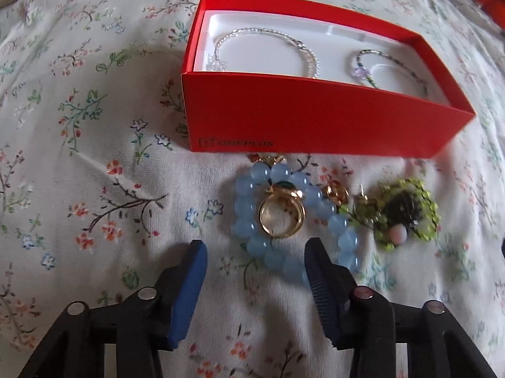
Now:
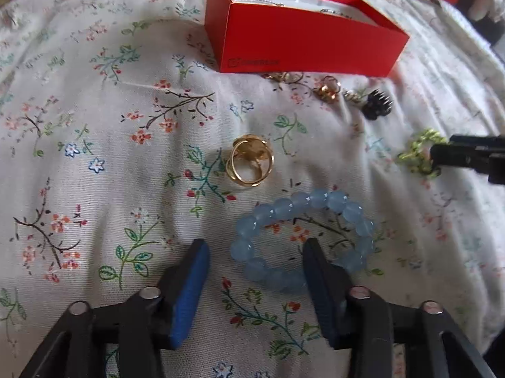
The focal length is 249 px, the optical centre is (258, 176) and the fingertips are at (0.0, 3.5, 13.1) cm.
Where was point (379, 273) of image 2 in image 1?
out of view
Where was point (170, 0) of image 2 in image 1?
[170, 16]
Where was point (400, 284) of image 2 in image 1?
out of view
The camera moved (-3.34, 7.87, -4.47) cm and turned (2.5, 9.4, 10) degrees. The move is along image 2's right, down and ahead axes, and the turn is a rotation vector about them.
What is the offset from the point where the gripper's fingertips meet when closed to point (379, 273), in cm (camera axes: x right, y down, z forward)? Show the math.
Match in image 1: out of view, so can't triangulate
Estimated depth ~ 11.5 cm
Right of the camera ~ 6.5 cm
Down from the camera ~ 5.2 cm
From the fingertips = (right, down, depth) - fingertips = (6.5, 5.2, 11.5) - (0.0, 3.5, 13.1) = (6.5, 1.7, -1.6) cm
Between the fingers? no
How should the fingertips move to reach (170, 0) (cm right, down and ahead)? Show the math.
Match in image 1: (170, 16)
Lens distortion: large, but it mostly cancels out here
Without the rotation = (170, 16) rotated by (-2.5, -9.4, -10) degrees = (96, 40)
Disparity in x = 96 - 170 = -74 px
Pixels from centre = 96 - 258 = -162 px
Depth = (focal length * move right - pixels from centre * move ahead) / disparity = (249 * (-3.34) - (-162) * (-4.47)) / (-74) = (-831.66 - 724.14) / (-74) = -1555.8 / (-74) = 21.0 cm
Right of the camera ~ -9.7 cm
Down from the camera ~ -19.4 cm
From the fingertips = (right, down, depth) - fingertips = (-9.7, -19.4, 21.0) - (0.0, 3.5, 13.1) = (-9.7, -22.9, 7.9) cm
Between the fingers? no
